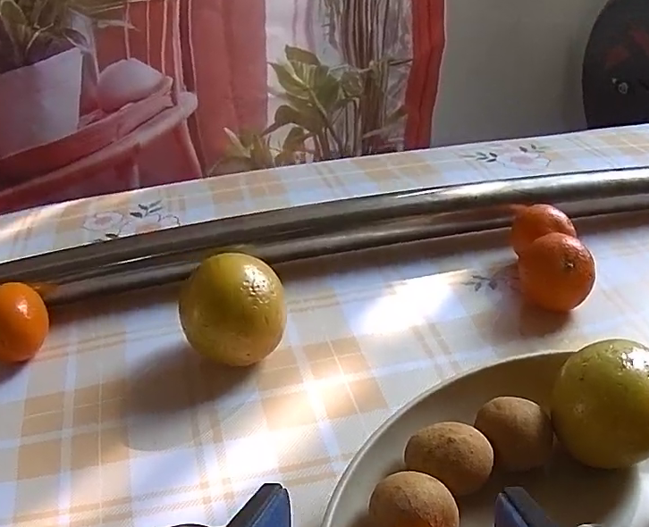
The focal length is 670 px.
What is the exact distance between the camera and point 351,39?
36.03 inches

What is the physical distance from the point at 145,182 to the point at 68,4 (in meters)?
0.224

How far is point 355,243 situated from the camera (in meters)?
0.356

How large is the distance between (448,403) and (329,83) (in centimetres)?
74.8

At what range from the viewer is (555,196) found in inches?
14.78

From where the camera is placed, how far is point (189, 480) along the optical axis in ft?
0.777

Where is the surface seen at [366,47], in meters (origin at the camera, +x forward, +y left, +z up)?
(0.943, -0.056, 0.317)

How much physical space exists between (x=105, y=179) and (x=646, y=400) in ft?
1.996

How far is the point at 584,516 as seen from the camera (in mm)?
207

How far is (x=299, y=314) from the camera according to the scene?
0.322m

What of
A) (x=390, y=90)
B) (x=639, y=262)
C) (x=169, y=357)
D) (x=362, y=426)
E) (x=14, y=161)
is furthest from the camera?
(x=390, y=90)

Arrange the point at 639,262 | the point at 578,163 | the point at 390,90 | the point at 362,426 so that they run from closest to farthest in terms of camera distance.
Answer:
1. the point at 362,426
2. the point at 639,262
3. the point at 578,163
4. the point at 390,90

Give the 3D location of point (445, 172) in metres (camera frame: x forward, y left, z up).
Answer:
(0.460, -0.083, 0.064)

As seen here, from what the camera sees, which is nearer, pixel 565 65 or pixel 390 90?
pixel 390 90

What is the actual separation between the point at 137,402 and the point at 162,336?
0.046 metres

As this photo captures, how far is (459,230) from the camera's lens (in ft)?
1.210

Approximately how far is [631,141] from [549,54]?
1081 mm

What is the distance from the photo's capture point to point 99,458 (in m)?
0.246

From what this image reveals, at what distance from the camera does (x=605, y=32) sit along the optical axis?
4.386 feet

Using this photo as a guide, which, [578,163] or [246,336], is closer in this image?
[246,336]

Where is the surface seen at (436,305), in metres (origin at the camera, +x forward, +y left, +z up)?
(0.324, -0.055, -0.020)

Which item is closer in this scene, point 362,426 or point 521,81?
point 362,426
